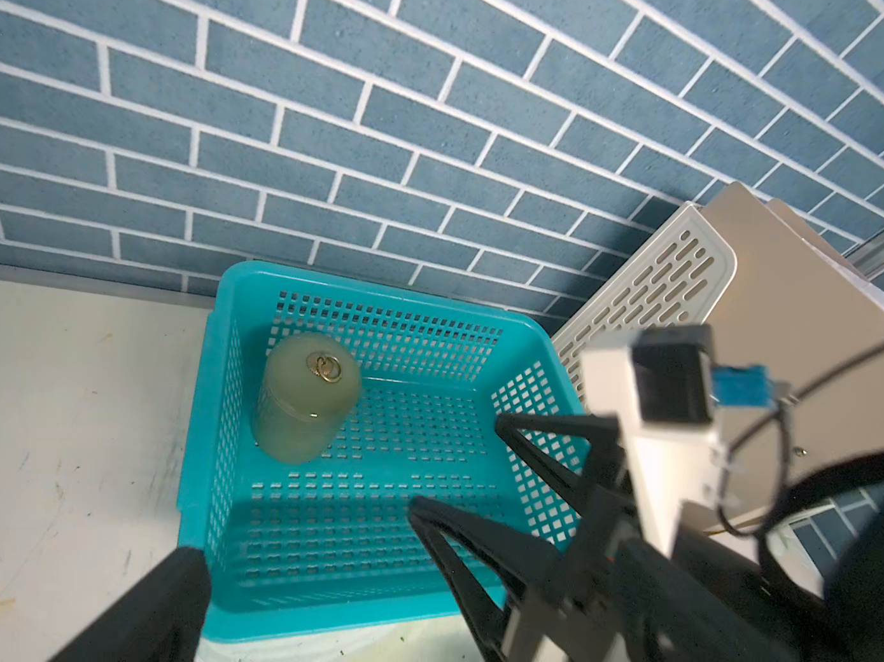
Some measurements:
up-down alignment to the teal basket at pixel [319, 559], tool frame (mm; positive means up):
-244
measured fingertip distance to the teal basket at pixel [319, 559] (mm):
303
